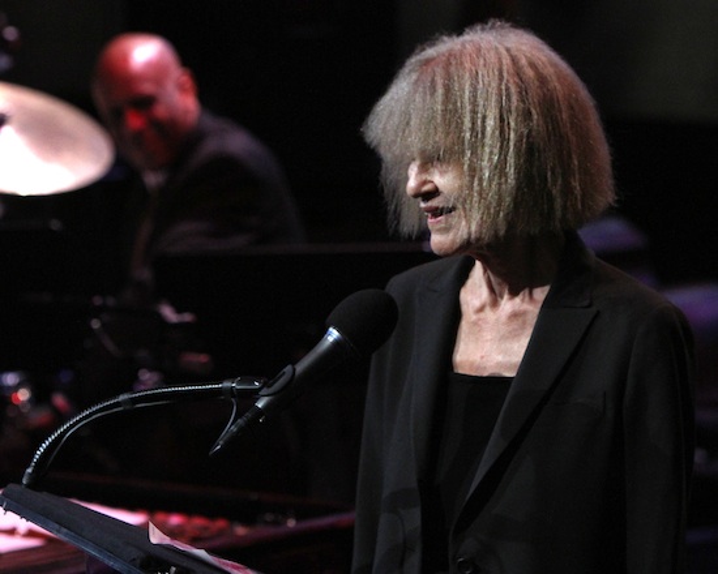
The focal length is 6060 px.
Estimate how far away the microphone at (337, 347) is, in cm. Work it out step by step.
Edges: (212, 455), (380, 289)
Actual size across the view ≈ 18.1 cm
Size in the image = √((380 − 212)² + (455 − 289)²) = 236 px
Distance = focal length × actual size / size in the image = 6060 × 18.1 / 236 = 464.8 cm
